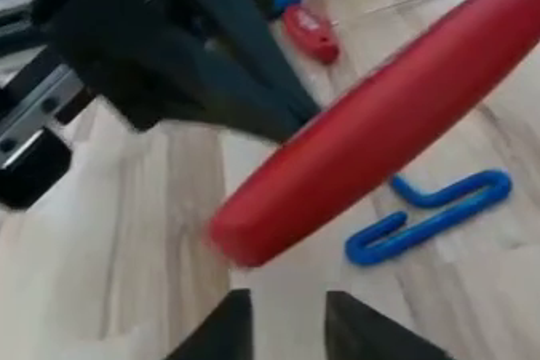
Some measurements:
Operator: Would the gripper still be short of the blue-handled hex key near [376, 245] after advancing 20 centimeters in the direction it points? Answer yes or no.
Robot: No.
Operator: Which side would I find the blue-handled hex key on relative to my fingers, left or right?
Robot: Right.
